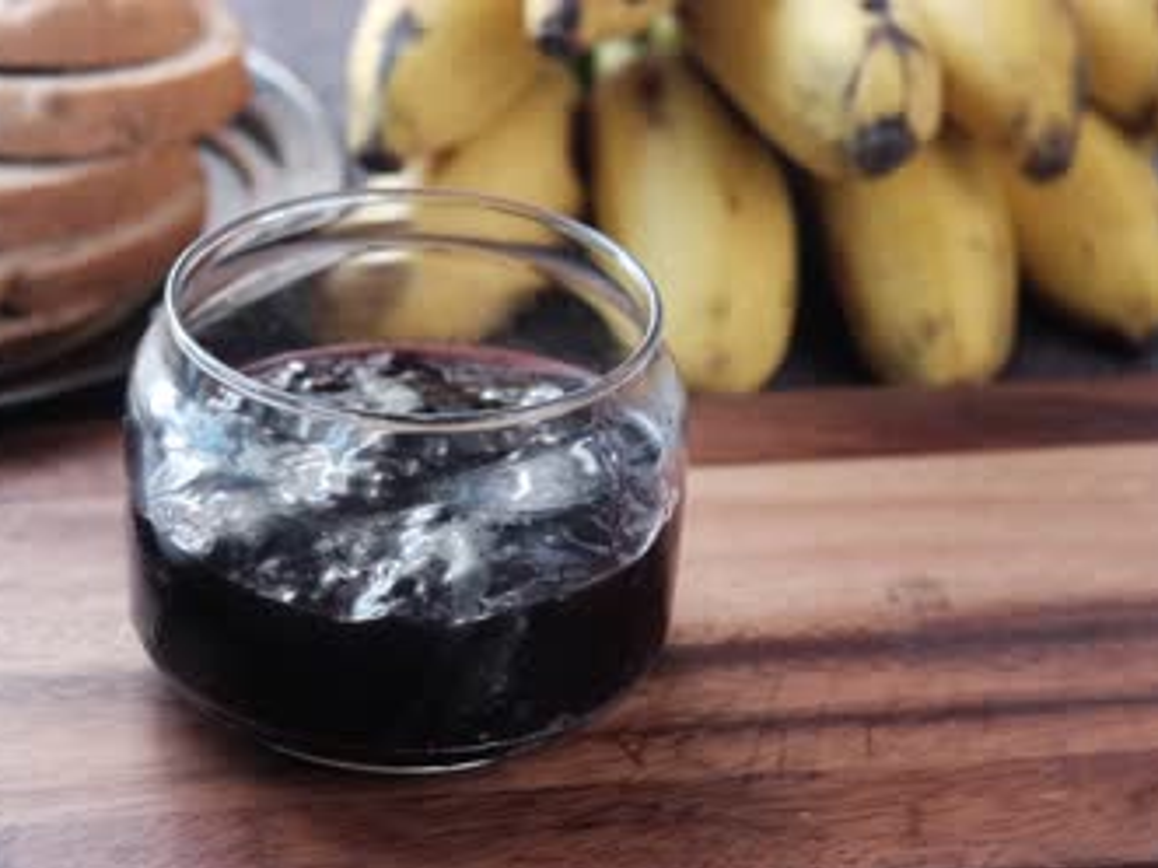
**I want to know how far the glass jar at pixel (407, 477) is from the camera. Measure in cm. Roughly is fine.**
about 48 cm

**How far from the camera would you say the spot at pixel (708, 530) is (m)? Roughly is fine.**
about 0.57 m

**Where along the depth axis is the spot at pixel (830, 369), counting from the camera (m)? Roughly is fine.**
about 0.65 m

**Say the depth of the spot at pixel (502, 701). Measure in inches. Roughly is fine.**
about 19 in

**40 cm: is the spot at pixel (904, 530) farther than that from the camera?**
yes

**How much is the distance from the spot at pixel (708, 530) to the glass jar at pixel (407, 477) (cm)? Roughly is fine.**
about 10 cm

